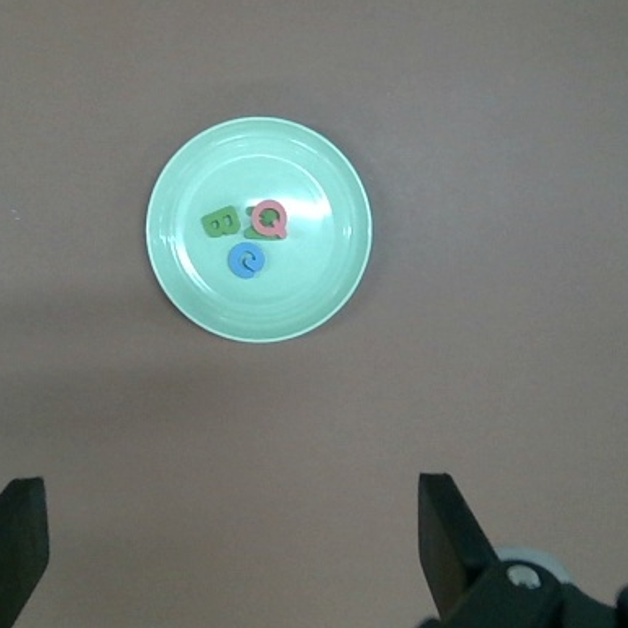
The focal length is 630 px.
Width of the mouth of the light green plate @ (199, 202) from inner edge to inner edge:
0.186 m
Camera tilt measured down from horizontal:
82 degrees
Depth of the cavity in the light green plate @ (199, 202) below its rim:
0.015 m
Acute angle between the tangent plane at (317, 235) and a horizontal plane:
2 degrees
